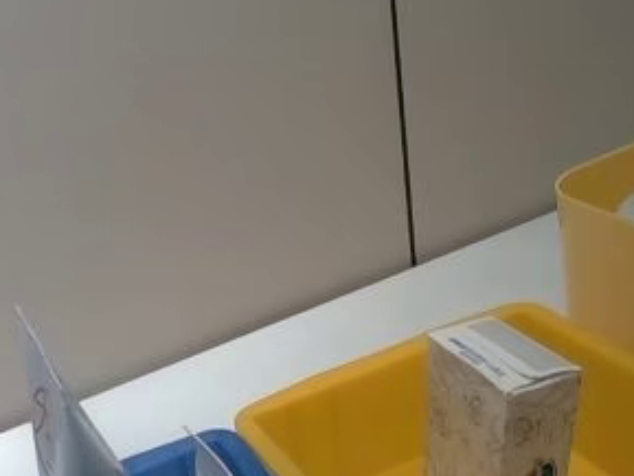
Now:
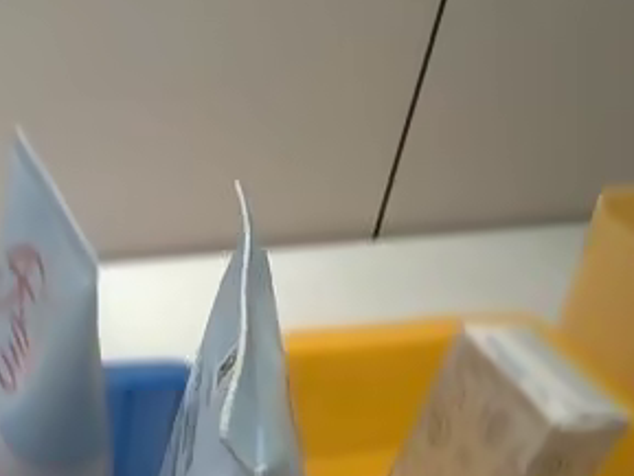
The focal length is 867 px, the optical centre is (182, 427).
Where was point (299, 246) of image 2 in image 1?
[343, 290]
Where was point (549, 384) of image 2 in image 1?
[504, 362]
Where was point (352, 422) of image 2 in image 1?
[387, 434]
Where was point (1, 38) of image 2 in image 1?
[34, 216]
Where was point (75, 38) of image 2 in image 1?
[91, 195]
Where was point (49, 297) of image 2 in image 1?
[53, 418]
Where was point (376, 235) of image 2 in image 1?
[415, 260]
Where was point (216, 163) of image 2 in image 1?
[241, 248]
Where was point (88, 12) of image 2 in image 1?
[95, 172]
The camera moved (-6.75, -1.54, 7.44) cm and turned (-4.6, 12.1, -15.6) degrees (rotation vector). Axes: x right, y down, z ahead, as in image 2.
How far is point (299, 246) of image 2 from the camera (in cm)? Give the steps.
Same point in image 1: (343, 290)
Lens distortion: small
Without the rotation = (343, 290) rotated by (4.6, -12.1, 15.6) degrees = (201, 246)
Parallax in x = 201 - 299 = -98 px
Pixels from centre = 201 - 182 = 19 px
Depth = (focal length · move right - pixels from centre · move ahead) / parallax = (867 · (-6.75) - 19 · 7.44) / (-98) = (-5852.25 - 141.36) / (-98) = -5993.61 / (-98) = 61.2 cm
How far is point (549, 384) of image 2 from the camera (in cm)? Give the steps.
Same point in image 1: (504, 362)
Lens distortion: small
Without the rotation = (504, 362) rotated by (4.6, -12.1, 15.6) degrees = (326, 358)
Parallax in x = 326 - 549 = -223 px
Pixels from centre = 326 - 182 = 144 px
Depth = (focal length · move right - pixels from centre · move ahead) / parallax = (867 · (-6.75) - 144 · 7.44) / (-223) = (-5852.25 - 1071.36) / (-223) = -6923.61 / (-223) = 31.0 cm
